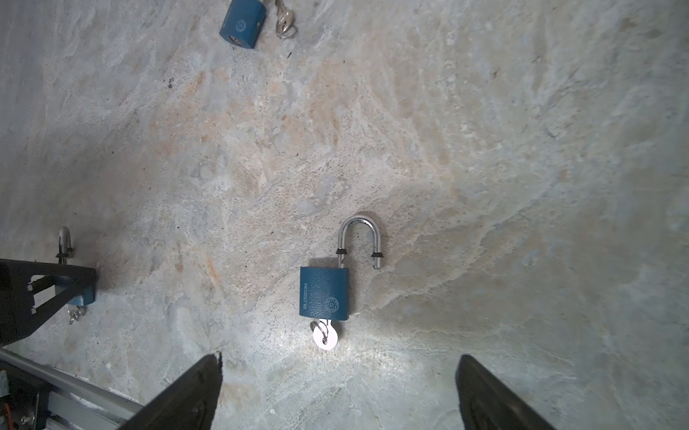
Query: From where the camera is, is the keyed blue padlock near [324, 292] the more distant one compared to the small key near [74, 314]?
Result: no
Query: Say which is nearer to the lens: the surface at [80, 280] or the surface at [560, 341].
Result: the surface at [560, 341]
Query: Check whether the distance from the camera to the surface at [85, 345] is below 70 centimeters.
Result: yes
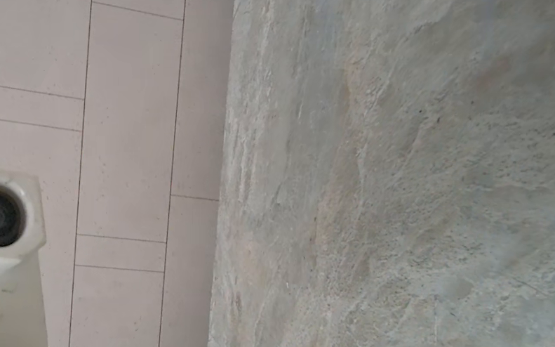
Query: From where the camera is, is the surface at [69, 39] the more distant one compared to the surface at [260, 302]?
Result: yes
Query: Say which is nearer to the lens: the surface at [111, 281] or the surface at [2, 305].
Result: the surface at [2, 305]
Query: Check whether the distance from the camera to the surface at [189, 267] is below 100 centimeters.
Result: yes
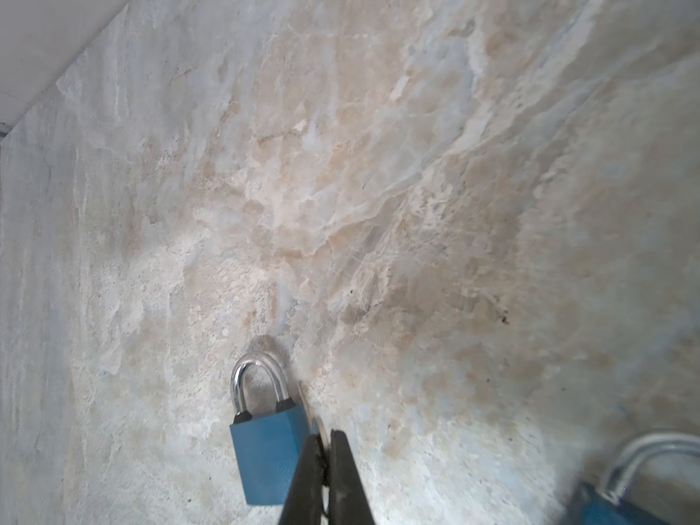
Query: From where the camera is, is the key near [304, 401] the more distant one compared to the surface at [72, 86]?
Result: no
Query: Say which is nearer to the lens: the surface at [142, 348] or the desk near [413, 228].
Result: the desk near [413, 228]
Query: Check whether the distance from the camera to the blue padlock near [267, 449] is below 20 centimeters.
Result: yes
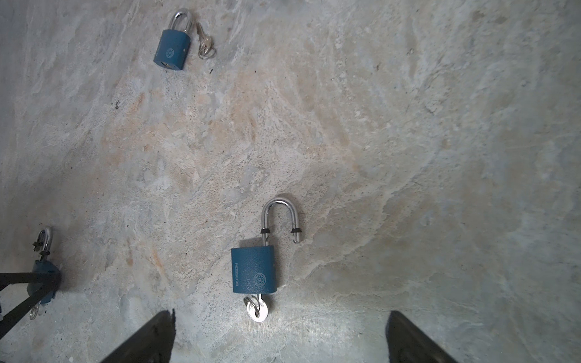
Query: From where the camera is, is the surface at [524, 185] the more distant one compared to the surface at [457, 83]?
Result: no
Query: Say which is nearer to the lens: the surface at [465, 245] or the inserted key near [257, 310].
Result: the surface at [465, 245]
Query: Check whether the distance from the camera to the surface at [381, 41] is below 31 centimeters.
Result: yes
